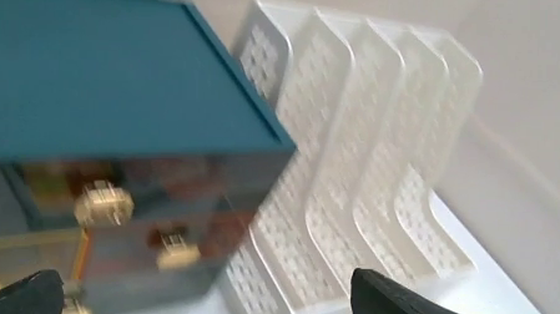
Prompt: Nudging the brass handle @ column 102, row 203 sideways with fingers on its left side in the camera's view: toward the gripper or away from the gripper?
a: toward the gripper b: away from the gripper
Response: a

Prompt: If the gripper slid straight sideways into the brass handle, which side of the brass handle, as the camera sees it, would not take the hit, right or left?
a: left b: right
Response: a

